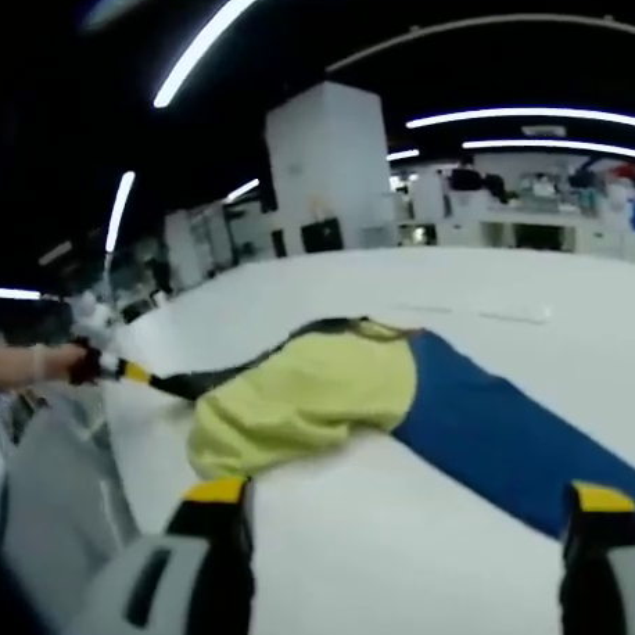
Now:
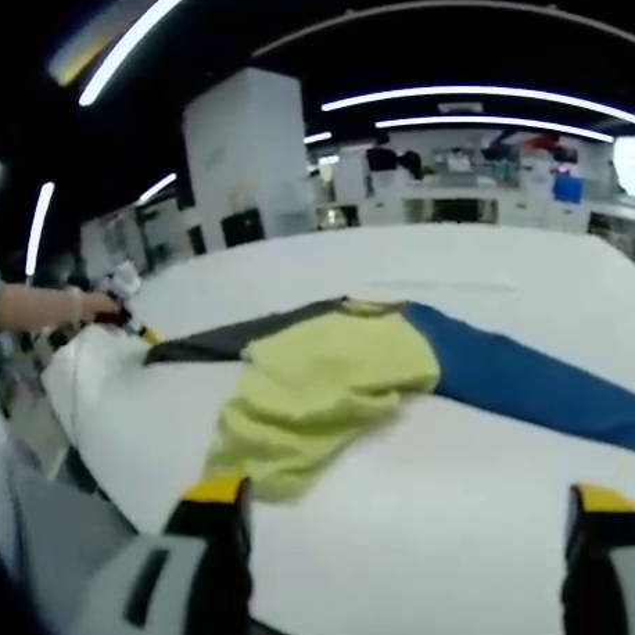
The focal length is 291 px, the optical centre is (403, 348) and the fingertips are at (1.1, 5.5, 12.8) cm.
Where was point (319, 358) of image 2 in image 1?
[299, 375]
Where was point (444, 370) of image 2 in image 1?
[411, 410]
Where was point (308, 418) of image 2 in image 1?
[257, 427]
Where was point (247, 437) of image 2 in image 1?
[207, 429]
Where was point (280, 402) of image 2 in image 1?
[240, 407]
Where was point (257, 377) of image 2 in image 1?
[239, 380]
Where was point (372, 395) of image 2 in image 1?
[321, 424]
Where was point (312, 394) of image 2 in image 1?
[270, 408]
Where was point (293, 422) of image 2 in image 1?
[245, 427]
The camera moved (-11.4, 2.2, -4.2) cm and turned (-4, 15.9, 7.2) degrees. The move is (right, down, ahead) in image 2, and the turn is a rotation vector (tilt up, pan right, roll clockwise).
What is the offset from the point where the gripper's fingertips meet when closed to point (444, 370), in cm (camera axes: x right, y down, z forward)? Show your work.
Match in image 1: (411, 410)
Lens distortion: small
Without the rotation = (411, 410) rotated by (4, -15.9, -7.2) degrees = (336, 394)
Parallax in x = 336 − 444 = -108 px
Pixels from centre = 336 − 403 = -67 px
Depth = (focal length × move right − pixels from centre × move ahead) ÷ parallax = (291 × (-11.4) − (-67) × (-4.2)) ÷ (-108) = (-3317.4 − 281.4) ÷ (-108) = -3598.8 ÷ (-108) = 33.3 cm
Right of the camera = (x − centre x) × depth ÷ focal length = (444 − 403) × 33.3 ÷ 291 = 4.7 cm
Down from the camera = (y − centre y) × depth ÷ focal length = (370 − 348) × 33.3 ÷ 291 = 2.5 cm
Offset = (right, down, depth) − fingertips = (4.7, 2.5, 33.3) − (1.1, 5.5, 12.8) = (3.6, -3.0, 20.5) cm
Is that point where the fingertips would close? no
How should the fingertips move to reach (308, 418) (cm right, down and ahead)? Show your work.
Match in image 1: (257, 427)
Lens distortion: too large to triangulate
Depth by eye ≈ 25.5 cm
Right of the camera ≈ -8.8 cm
Down from the camera ≈ 6.5 cm
Offset = (right, down, depth) − fingertips = (-8.8, 6.5, 25.5) − (1.1, 5.5, 12.8) = (-9.9, 1.0, 12.7) cm
Is that point where the fingertips would close? no
